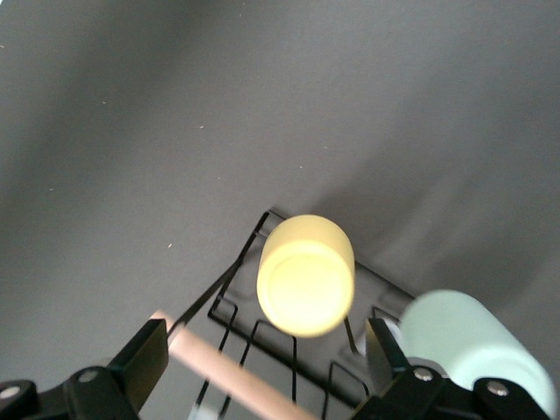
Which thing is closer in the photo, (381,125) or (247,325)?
(381,125)

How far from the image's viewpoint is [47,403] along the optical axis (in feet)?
0.33

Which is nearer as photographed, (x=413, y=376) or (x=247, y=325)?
(x=413, y=376)

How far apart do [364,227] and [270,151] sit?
4.76 inches

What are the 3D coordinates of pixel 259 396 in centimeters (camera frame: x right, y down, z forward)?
(-1.2, 9.6, 17.3)

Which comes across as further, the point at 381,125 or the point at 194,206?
the point at 194,206

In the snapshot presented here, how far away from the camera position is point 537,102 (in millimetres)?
315

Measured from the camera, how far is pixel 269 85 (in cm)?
33.8

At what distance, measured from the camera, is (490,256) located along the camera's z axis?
329 millimetres

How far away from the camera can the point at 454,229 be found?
331mm

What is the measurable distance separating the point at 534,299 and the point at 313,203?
235 millimetres

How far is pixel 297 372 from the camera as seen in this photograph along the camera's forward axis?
0.35 metres

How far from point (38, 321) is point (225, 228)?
246mm

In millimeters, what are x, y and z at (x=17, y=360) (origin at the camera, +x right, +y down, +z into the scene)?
(-306, 172, 389)

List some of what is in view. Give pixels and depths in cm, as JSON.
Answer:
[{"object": "yellow cup", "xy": [305, 276], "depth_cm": 19.4}]

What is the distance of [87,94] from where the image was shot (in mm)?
358

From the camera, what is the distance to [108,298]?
0.37m

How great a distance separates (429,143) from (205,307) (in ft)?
0.93
